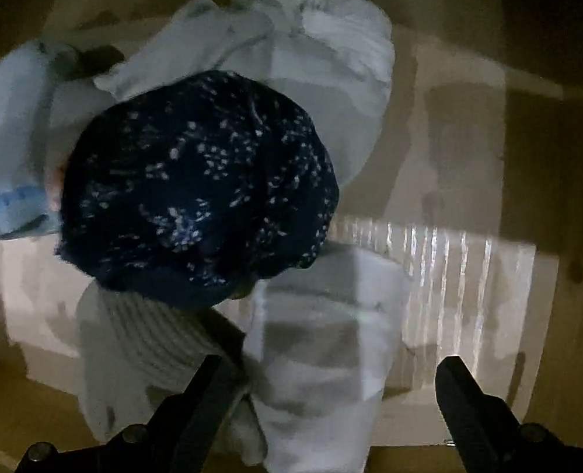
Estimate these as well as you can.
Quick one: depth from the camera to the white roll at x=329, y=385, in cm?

Somewhere near 10.8 cm.

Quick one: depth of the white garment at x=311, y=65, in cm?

Somewhere near 10.9 cm.

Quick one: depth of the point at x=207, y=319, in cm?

Somewhere near 15.8 cm.

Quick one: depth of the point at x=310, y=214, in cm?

Somewhere near 9.7 cm.

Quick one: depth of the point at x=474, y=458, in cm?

Somewhere near 6.7 cm.

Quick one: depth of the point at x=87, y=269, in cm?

Somewhere near 10.1 cm.

